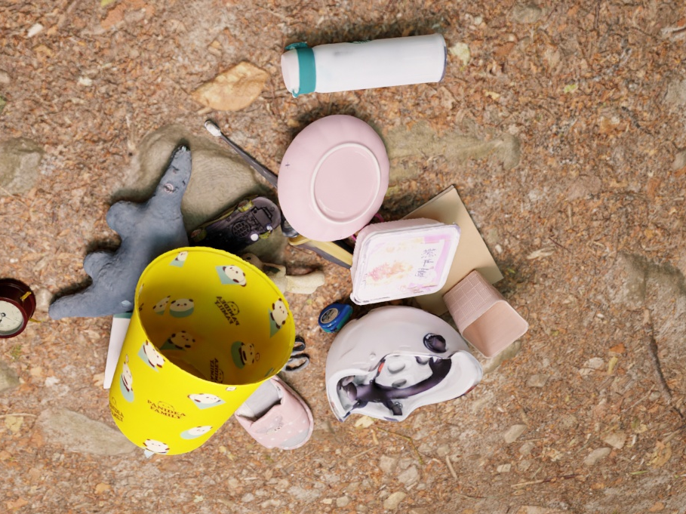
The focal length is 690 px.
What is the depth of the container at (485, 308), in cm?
116.5
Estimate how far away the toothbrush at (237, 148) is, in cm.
103.9
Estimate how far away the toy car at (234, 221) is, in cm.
107.3
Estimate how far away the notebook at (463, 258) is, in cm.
117.2
